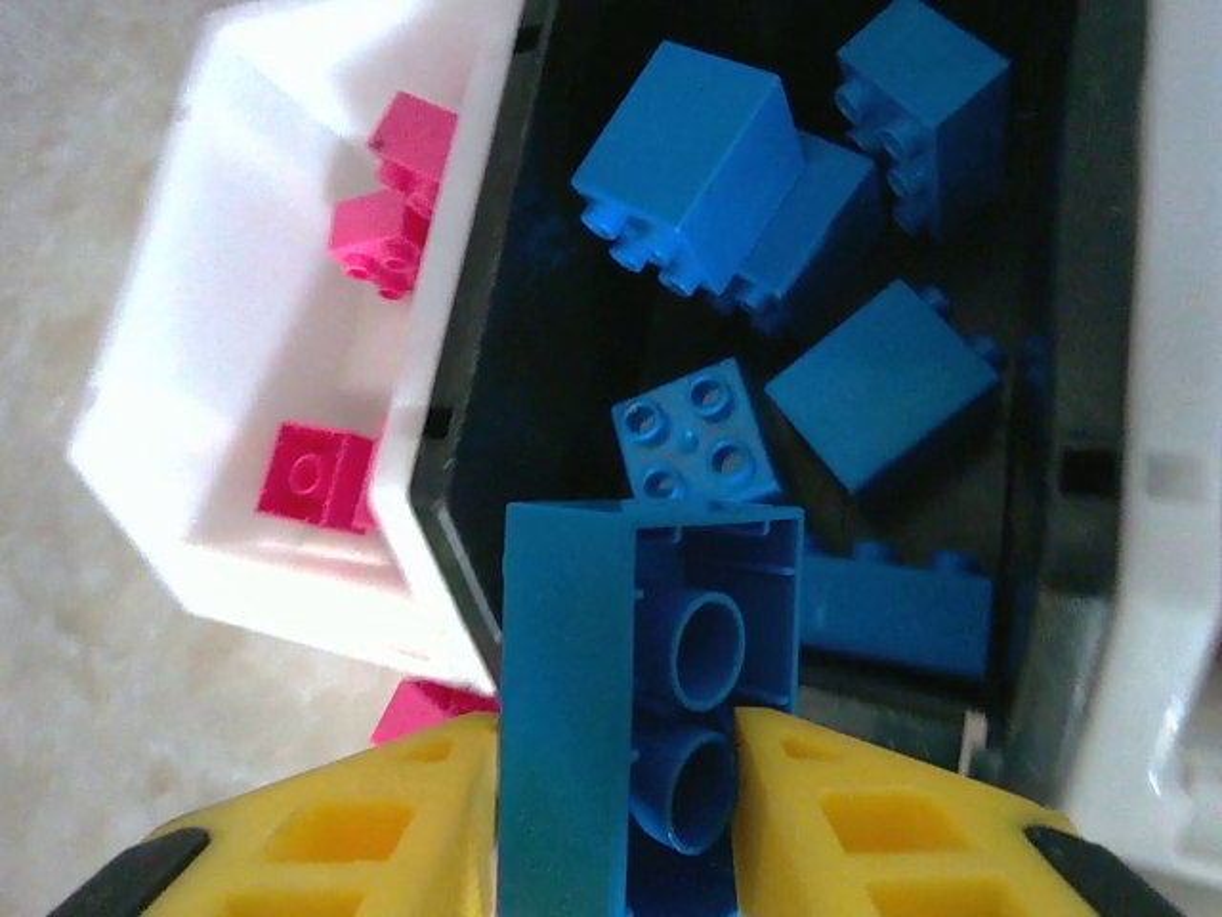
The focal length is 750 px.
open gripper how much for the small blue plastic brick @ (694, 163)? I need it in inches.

1.7 in

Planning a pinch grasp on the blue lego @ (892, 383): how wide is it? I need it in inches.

1.5 in

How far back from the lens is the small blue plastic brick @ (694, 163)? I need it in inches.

6.2 in

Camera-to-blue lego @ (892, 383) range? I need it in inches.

6.3 in

